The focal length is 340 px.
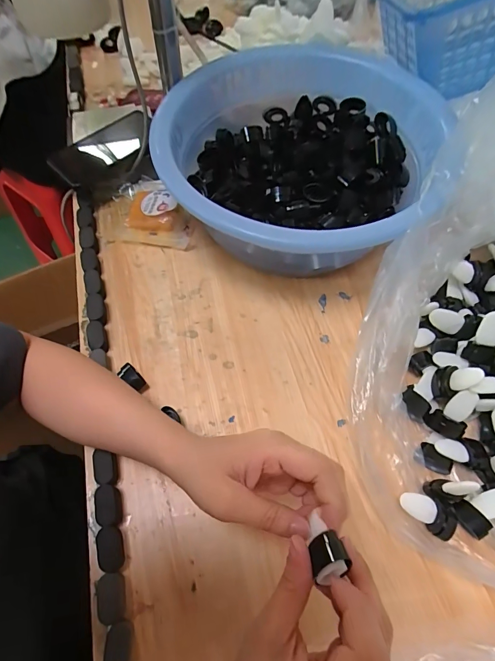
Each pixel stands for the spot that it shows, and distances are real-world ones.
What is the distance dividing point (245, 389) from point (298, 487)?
15.1cm

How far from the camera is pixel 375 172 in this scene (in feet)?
1.660

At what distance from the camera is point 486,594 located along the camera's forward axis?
0.866 ft

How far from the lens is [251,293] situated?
1.468 feet

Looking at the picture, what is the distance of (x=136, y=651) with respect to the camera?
244 mm

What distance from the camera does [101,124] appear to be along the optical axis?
55.2 centimetres

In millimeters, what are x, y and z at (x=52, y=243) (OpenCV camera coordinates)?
(-627, -262, 1142)

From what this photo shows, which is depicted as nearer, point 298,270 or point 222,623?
point 222,623

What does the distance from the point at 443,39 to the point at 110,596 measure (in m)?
0.698

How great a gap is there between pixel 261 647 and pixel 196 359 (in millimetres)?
278

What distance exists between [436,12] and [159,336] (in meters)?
0.485

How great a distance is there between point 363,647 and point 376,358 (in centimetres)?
23.1

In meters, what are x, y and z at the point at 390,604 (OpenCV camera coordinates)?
(0.123, 0.238, 0.266)

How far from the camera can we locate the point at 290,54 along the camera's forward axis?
0.562 metres

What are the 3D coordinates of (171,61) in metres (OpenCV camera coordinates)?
(-0.119, -0.399, 0.598)

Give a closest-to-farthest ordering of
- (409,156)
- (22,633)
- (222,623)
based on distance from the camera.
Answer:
(222,623) → (22,633) → (409,156)

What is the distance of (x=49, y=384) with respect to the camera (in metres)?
0.279

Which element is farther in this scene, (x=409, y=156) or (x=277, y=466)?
(x=409, y=156)

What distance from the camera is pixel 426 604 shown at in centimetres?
26.2

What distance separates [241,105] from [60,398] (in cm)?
49.1

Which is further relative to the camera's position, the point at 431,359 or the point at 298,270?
the point at 298,270

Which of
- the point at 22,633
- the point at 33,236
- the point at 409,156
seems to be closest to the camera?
the point at 22,633

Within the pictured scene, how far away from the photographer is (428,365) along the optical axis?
379mm
